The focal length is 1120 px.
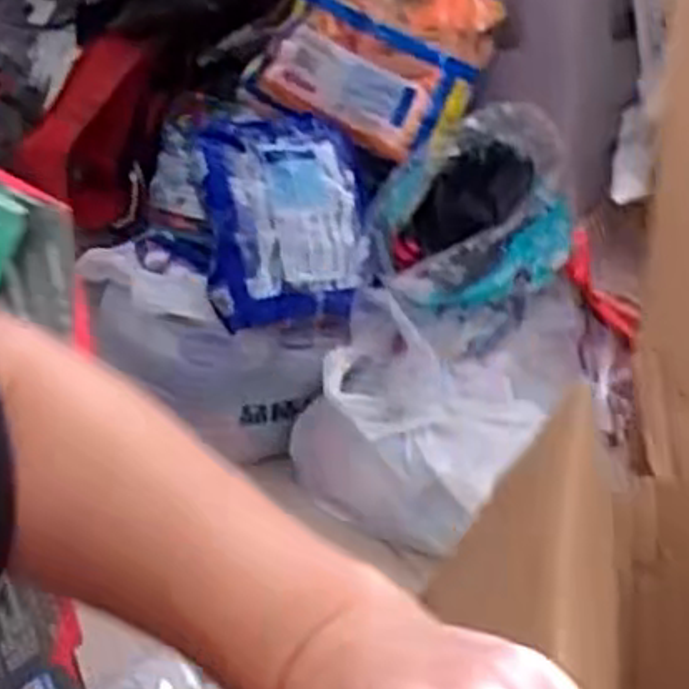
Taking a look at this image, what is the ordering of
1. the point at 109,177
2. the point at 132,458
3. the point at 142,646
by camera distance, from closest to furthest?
1. the point at 132,458
2. the point at 142,646
3. the point at 109,177

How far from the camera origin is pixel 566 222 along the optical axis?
1243 mm

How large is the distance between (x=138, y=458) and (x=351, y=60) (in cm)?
91.7

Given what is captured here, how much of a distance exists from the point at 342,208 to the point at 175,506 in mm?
848

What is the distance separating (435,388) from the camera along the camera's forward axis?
1145mm

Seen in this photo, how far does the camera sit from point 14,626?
0.747m

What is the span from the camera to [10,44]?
1812 millimetres

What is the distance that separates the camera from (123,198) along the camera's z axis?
5.472 feet

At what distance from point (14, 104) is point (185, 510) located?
1.513 metres

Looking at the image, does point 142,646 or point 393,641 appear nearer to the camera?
point 393,641

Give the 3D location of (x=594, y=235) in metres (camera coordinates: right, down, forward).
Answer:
(0.297, -0.129, 1.322)

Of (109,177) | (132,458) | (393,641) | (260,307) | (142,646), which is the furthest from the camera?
(109,177)

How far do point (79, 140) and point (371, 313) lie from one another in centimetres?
74.6

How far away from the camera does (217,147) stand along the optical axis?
46.83 inches

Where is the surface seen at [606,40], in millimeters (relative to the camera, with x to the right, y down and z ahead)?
(308, -357, 1313)

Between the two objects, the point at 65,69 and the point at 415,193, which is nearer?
the point at 415,193

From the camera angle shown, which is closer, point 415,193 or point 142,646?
point 142,646

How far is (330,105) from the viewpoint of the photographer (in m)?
1.237

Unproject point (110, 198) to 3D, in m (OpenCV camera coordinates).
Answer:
(-0.347, -0.216, 1.661)

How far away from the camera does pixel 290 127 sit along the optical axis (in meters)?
1.218

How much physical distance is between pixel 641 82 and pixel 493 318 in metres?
0.331

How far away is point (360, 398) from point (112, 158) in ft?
2.274

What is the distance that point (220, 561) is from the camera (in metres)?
0.344
